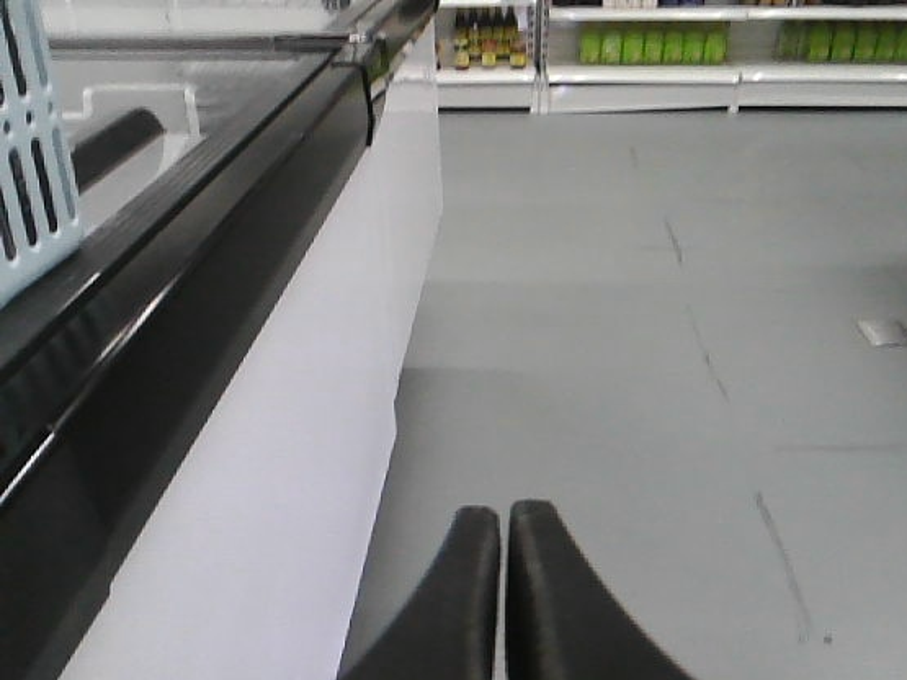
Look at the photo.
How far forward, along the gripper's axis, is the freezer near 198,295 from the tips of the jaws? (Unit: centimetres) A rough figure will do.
roughly 29 centimetres
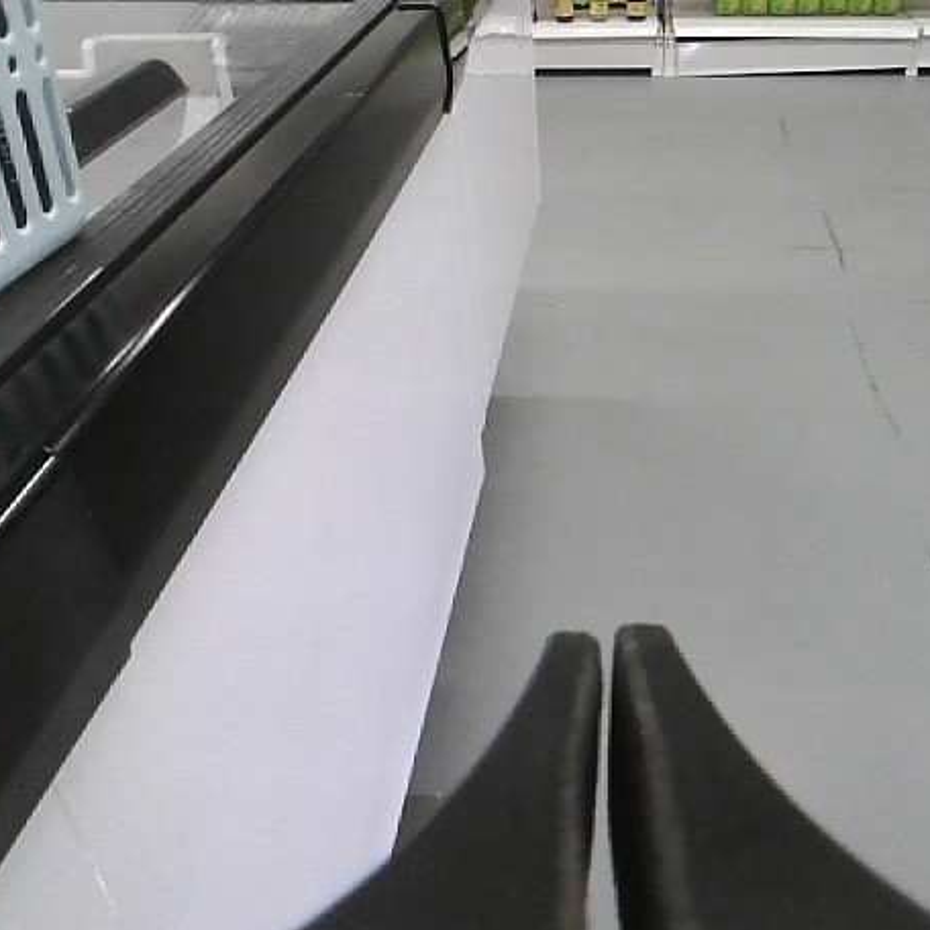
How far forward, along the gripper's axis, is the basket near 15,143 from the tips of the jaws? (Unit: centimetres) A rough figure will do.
roughly 28 centimetres
